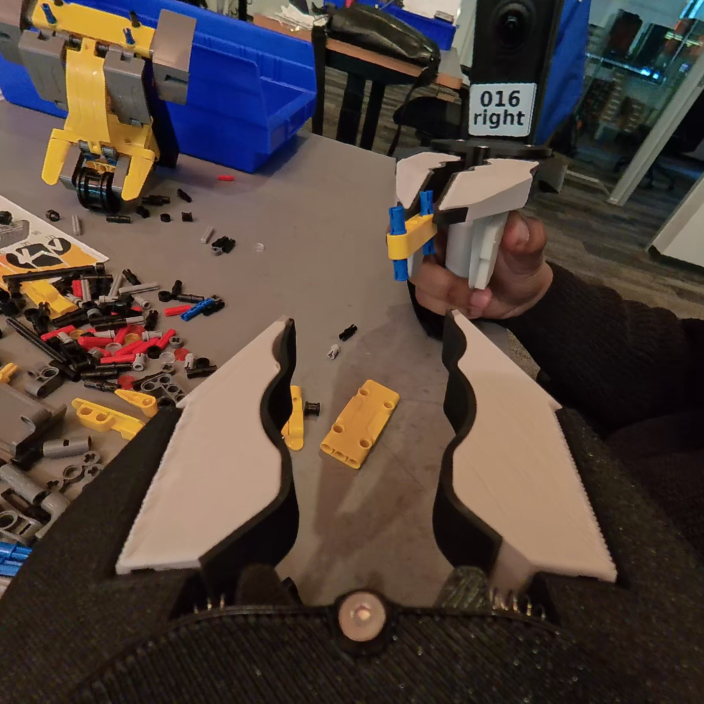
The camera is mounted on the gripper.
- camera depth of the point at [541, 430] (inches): 3.3
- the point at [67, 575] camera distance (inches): 2.4
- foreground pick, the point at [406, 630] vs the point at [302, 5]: point at [406, 630]
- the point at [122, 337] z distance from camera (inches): 9.3
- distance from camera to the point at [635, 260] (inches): 102.6
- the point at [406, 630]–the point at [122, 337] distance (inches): 9.3
